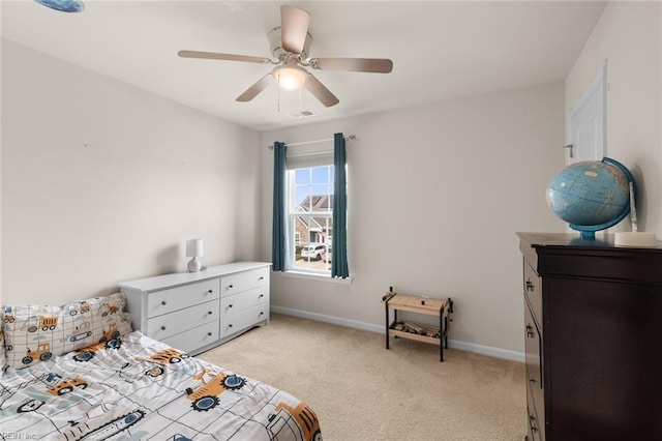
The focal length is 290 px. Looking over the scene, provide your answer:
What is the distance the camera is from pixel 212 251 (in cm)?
362

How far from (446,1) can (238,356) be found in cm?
328

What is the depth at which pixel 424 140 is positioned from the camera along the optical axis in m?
3.18

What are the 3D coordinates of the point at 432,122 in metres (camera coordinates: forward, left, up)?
(3.13, -1.12, 1.07)

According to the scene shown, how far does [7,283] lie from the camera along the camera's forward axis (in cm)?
207

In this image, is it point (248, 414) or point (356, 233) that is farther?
point (356, 233)

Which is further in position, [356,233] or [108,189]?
[356,233]

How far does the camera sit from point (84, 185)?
246cm

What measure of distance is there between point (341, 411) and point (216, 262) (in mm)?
2404

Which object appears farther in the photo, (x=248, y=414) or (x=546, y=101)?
(x=546, y=101)

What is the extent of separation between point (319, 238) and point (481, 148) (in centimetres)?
223

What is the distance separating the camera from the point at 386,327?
304 cm

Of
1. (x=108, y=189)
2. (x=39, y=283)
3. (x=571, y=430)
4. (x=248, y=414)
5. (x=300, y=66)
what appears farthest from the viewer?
(x=108, y=189)

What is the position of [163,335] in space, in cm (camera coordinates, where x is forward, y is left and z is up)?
(257, 150, -104)

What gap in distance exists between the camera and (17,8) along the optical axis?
1764 mm

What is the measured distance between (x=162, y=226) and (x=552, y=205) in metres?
3.32

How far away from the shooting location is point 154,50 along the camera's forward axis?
7.11 feet

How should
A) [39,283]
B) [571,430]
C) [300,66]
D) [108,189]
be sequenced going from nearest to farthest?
1. [571,430]
2. [300,66]
3. [39,283]
4. [108,189]

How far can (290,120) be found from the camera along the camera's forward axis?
148 inches

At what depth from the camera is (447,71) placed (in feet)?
8.07

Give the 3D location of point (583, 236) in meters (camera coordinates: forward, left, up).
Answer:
(1.14, -1.01, -0.06)

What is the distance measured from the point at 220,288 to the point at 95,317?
107 cm

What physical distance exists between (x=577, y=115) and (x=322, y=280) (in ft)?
9.91
